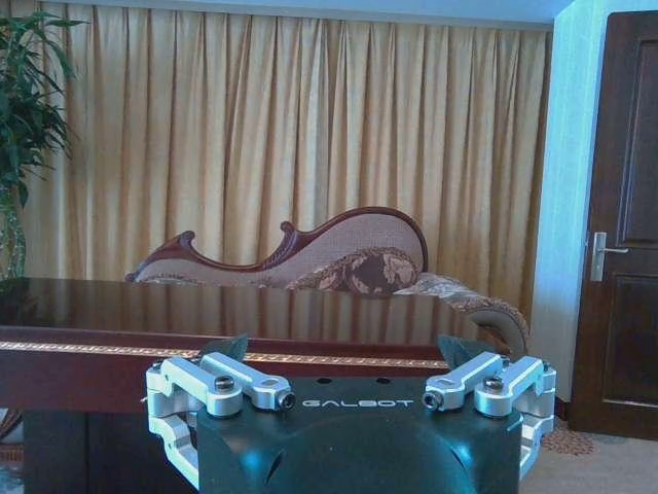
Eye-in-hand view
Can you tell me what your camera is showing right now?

My gripper is in front of a long, dark, glossy wooden table, with an ornate patterned sofa, yellowish curtains, a leafy plant and a dark wooden door beyond it.

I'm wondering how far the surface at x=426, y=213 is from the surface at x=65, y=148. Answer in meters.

approx. 2.5 m

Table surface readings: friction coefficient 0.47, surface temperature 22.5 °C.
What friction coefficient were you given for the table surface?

It is 0.47.

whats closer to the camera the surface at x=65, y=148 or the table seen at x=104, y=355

the table seen at x=104, y=355

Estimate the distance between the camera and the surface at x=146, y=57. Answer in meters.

approx. 2.7 m

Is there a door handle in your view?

Yes, there is a silver handle on the door.

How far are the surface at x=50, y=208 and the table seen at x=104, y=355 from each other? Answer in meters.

approx. 2.6 m

